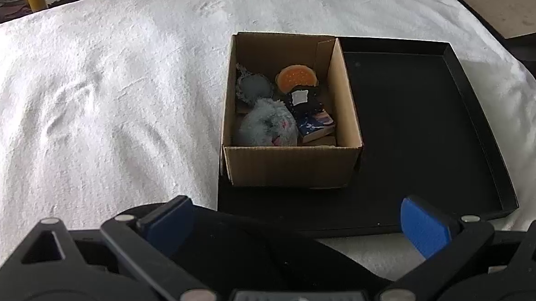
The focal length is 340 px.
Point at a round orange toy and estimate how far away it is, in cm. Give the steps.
Position in the image: (293, 76)
Edge pixels: (276, 82), (314, 72)
Size in the image = sqrt((314 - 276)^2 + (82 - 72)^2) = 39 px
Real size: about 5.5 cm
Depth = focal length * real size / size in the image = 340 * 5.5 / 39 = 47.9 cm
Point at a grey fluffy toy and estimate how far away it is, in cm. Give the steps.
Position in the image: (270, 124)
Edge pixels: (241, 122), (295, 122)
Size in the image = 295 - 241 = 54 px
Real size: about 6.0 cm
Depth = focal length * real size / size in the image = 340 * 6.0 / 54 = 37.8 cm
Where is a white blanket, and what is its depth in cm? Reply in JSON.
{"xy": [84, 111], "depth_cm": 46.5}
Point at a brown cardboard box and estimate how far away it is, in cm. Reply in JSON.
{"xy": [316, 167], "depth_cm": 35.3}
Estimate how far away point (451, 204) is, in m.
0.397
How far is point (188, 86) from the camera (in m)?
0.505
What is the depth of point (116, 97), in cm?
48.4
